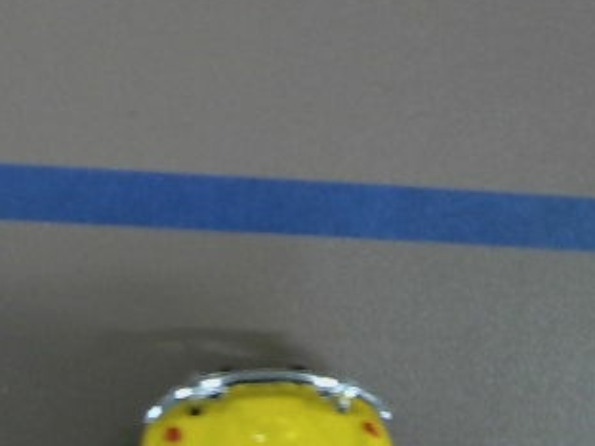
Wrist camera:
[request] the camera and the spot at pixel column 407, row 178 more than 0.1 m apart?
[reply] Yes.
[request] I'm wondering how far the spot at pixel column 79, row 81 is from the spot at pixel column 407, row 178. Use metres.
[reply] Looks like 0.063 m.
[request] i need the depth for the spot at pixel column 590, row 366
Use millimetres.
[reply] Depth: 174 mm.
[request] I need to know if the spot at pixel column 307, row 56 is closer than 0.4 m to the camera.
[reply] Yes.
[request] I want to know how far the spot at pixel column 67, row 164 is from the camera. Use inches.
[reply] 6.1 in from the camera.
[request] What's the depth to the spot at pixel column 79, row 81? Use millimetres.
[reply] The depth is 154 mm.
